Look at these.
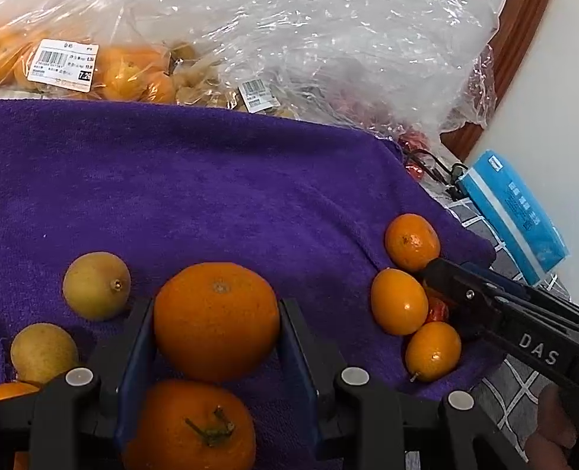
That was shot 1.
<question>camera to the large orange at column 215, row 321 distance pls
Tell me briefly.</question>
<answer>Close to 9.8 centimetres.</answer>
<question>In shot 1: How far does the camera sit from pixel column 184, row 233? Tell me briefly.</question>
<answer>Looks like 18.1 centimetres.</answer>
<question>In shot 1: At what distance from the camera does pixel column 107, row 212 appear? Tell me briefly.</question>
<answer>Roughly 16.7 centimetres from the viewpoint.</answer>
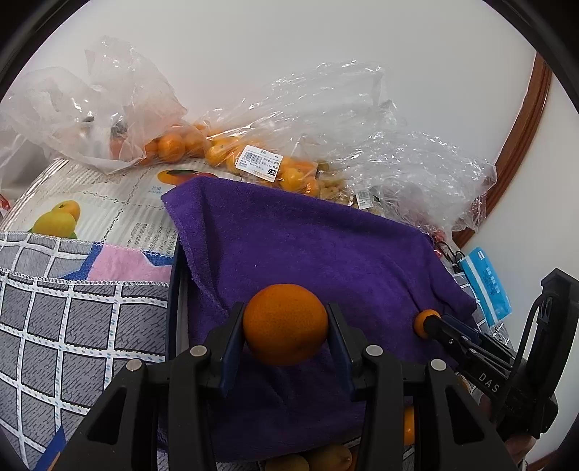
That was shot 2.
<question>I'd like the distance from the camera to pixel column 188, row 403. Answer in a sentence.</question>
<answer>I'd estimate 4.9 centimetres.</answer>
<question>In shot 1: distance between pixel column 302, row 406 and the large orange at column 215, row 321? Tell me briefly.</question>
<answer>About 3.4 centimetres.</answer>
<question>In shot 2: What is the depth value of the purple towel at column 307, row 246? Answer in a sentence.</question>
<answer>The purple towel at column 307, row 246 sits about 22.5 centimetres away.</answer>
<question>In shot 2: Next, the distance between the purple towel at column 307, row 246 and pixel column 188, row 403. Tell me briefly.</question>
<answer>18.9 centimetres or so.</answer>
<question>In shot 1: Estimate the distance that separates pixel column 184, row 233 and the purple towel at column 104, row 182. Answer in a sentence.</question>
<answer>It comes to 5.5 centimetres.</answer>
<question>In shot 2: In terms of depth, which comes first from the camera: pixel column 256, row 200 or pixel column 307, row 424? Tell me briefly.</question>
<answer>Pixel column 307, row 424, it seems.</answer>
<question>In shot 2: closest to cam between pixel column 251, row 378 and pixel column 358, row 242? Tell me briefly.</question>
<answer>Closer: pixel column 251, row 378</answer>
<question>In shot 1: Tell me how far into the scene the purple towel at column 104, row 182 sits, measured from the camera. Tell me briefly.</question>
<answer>Looks like 17.9 centimetres.</answer>
